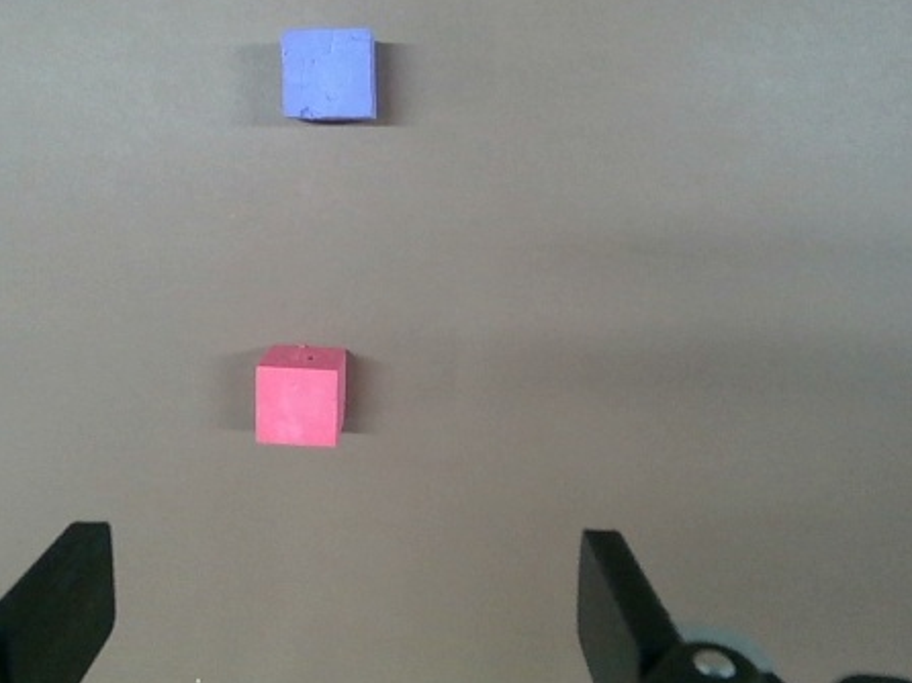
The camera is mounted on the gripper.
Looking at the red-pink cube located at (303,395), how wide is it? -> 6.6 cm
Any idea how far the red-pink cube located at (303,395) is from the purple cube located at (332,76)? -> 22.7 cm
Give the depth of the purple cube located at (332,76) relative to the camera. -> 54.1 cm
